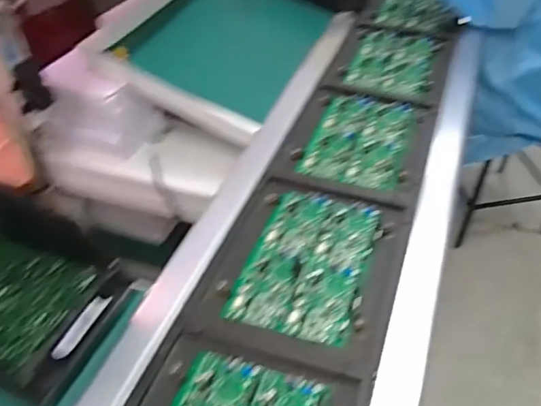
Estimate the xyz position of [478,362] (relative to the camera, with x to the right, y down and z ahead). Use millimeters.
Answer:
(604, 466, 1344)

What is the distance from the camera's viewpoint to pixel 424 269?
1463mm

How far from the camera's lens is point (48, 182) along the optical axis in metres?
1.006

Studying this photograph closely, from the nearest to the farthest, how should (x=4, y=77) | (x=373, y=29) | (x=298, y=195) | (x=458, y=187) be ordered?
(x=298, y=195), (x=4, y=77), (x=373, y=29), (x=458, y=187)

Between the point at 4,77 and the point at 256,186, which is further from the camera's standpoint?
the point at 4,77

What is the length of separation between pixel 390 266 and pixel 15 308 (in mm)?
421

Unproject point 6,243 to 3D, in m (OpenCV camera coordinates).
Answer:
(-0.291, 0.046, 0.595)

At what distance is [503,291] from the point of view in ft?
4.589

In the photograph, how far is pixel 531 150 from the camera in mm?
1493

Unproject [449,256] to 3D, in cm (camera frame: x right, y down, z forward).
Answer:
(56.6, 17.0, 147.8)

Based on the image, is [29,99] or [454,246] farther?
[454,246]

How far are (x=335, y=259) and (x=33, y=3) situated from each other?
2.392m

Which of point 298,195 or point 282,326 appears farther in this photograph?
point 298,195

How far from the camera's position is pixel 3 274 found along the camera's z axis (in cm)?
57.3

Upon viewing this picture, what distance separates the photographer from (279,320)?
1.871ft

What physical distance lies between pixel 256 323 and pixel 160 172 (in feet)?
1.389

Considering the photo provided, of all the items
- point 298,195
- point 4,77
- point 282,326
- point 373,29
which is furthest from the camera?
point 373,29

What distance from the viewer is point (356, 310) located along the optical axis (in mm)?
566

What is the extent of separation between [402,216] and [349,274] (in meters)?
0.135

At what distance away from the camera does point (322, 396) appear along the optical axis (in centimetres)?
50.0

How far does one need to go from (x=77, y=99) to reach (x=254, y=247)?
0.470 metres

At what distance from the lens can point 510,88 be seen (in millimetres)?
1157

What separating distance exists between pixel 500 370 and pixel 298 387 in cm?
104.8
